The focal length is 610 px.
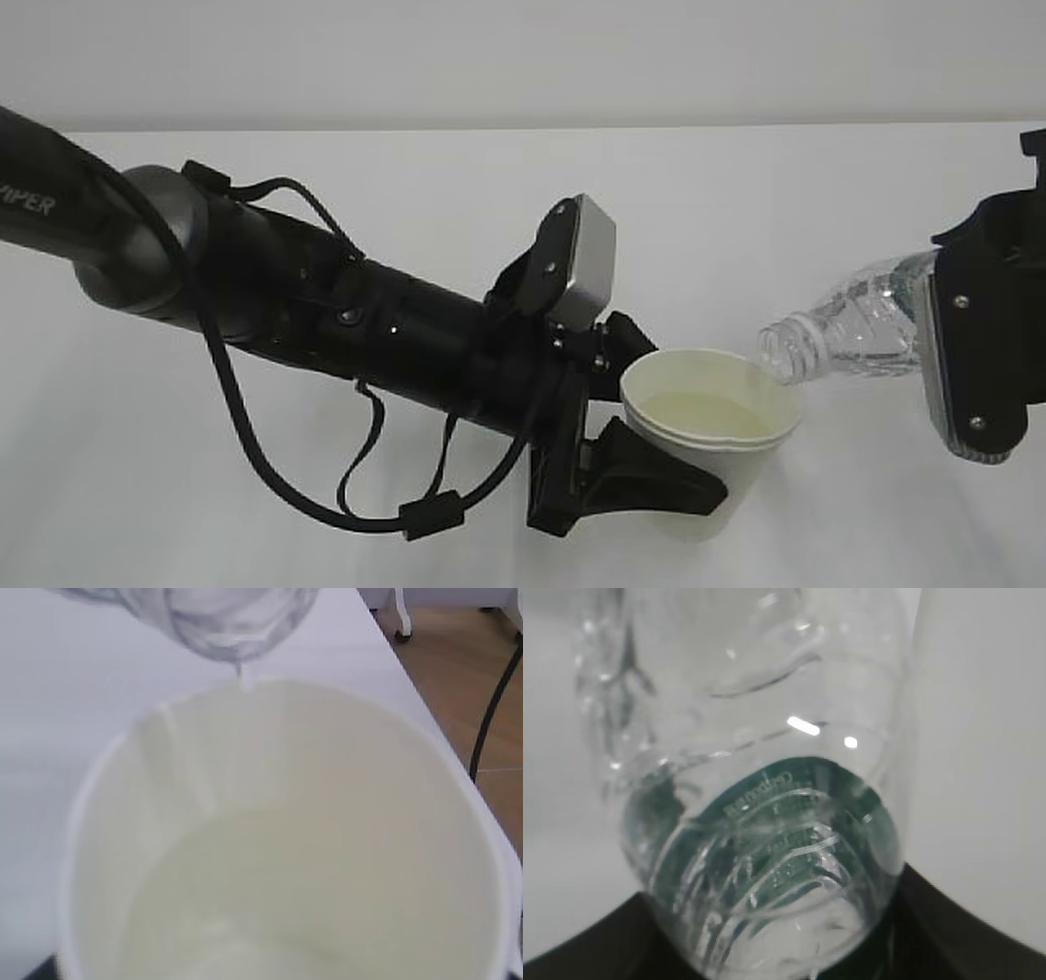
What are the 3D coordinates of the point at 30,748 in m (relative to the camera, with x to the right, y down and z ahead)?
(-0.113, -0.017, 0.298)

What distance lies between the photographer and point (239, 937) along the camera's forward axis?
0.149 m

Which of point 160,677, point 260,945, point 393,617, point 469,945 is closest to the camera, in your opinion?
point 469,945

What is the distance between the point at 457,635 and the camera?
1754 mm

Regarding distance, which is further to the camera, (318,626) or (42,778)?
(318,626)

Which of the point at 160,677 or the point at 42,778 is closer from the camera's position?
the point at 42,778

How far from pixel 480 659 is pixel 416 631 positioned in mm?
197

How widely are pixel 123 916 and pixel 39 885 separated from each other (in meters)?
0.145

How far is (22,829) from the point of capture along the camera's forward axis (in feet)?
0.853

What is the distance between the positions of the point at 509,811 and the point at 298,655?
3.337ft

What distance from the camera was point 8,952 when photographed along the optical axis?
217 mm

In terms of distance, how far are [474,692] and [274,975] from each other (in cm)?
151.8

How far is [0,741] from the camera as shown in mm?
301

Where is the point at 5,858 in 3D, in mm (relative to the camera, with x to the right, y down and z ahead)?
(-104, 30, 248)

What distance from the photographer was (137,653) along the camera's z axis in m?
0.368

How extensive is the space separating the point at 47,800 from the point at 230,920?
156 millimetres

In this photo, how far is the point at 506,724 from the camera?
1479 millimetres

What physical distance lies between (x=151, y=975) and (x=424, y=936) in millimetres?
59

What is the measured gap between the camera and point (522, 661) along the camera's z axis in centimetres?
170.2

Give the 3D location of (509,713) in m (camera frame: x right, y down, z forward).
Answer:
(0.610, -0.172, 1.511)

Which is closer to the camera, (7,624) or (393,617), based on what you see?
(7,624)

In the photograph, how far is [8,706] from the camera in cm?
32.1

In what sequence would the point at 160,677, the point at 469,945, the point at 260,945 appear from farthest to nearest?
1. the point at 160,677
2. the point at 260,945
3. the point at 469,945
